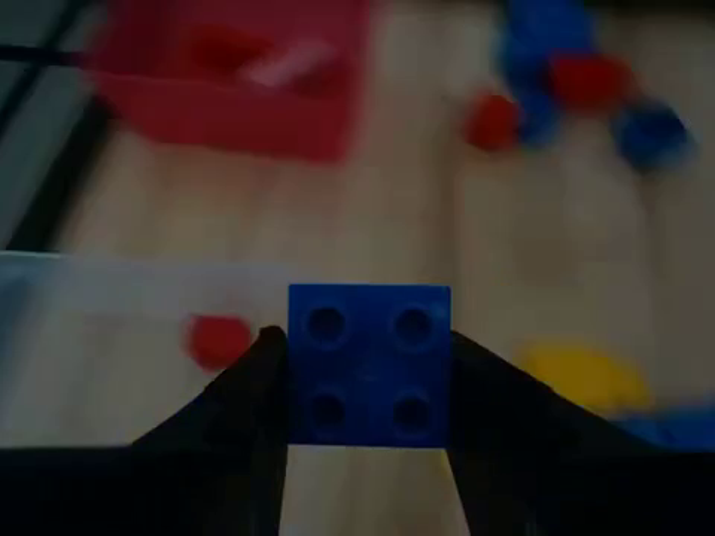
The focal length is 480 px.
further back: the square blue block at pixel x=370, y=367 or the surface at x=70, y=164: The surface at x=70, y=164.
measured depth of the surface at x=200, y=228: 12.3 inches.
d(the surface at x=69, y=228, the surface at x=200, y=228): 3.5 inches.
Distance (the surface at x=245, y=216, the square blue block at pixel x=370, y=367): 9.7 inches.
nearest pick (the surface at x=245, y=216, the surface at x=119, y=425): The surface at x=119, y=425.
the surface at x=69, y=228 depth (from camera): 12.2 inches.
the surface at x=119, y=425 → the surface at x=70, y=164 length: 7.4 inches.
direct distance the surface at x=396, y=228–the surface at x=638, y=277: 5.8 inches.
